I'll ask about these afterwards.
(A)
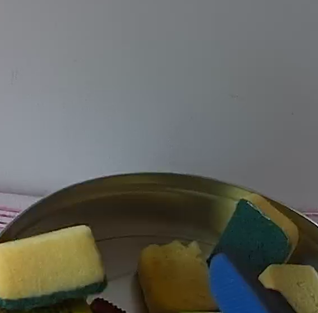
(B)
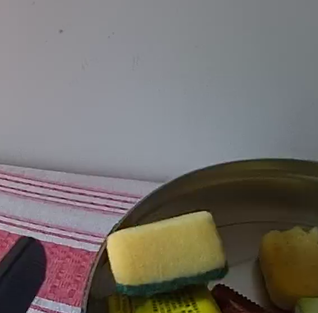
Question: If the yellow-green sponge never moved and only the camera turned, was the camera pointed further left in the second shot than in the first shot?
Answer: yes

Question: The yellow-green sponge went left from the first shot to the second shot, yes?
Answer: no

